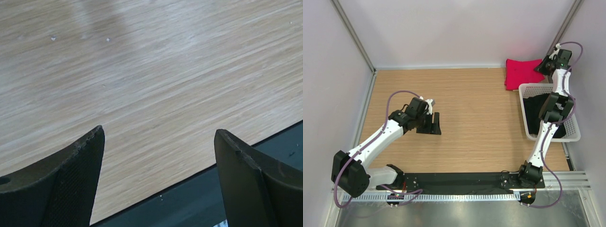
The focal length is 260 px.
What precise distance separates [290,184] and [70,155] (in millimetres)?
75

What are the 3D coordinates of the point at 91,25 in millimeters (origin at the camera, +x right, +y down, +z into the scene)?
(-50, -75, 221)

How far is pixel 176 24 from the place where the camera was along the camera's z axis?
0.800ft

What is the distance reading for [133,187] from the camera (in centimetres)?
31.4

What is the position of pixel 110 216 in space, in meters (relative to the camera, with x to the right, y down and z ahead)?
(-0.048, 0.122, 0.322)

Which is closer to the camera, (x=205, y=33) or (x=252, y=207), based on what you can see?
(x=252, y=207)

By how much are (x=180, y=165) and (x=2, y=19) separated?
0.234 meters

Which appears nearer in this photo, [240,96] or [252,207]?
[252,207]

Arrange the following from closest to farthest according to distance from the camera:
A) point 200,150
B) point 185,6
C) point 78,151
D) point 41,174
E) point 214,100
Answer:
point 41,174
point 78,151
point 185,6
point 214,100
point 200,150

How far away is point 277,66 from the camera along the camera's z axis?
0.305m

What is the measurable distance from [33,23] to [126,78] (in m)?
0.090

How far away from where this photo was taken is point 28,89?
0.750 ft

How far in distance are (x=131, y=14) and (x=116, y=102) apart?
0.272 feet

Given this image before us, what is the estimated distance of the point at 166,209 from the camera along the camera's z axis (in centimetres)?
34.4

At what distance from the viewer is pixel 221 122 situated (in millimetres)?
314

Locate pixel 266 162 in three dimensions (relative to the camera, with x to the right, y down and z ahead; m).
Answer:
(0.041, 0.017, 0.091)

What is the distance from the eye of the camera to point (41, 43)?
216mm

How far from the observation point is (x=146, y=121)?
0.917 feet

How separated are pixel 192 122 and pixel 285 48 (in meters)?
0.142

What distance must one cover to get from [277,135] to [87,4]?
0.296m

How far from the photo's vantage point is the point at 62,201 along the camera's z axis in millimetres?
88

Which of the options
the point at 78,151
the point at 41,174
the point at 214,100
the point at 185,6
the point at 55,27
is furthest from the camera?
the point at 214,100

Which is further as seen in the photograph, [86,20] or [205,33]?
[205,33]
